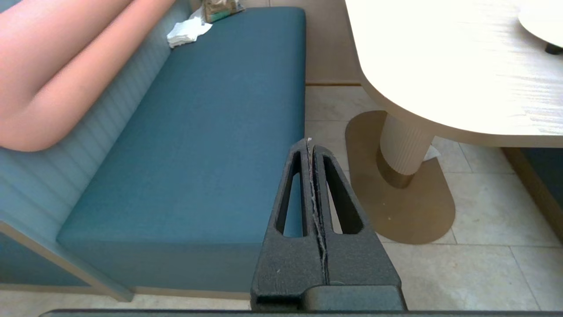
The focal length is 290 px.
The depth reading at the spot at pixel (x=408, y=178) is 112.9 cm.
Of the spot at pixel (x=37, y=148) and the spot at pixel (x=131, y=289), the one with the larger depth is the spot at pixel (x=131, y=289).
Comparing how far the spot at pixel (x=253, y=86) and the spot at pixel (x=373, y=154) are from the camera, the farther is the spot at pixel (x=373, y=154).
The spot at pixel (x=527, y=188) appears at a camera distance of 115.5 cm.
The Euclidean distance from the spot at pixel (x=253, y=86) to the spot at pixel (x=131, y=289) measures 67.2 cm.
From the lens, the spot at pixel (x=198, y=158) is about 67.3 cm away.
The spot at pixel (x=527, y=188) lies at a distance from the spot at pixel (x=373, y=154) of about 62.0 cm.
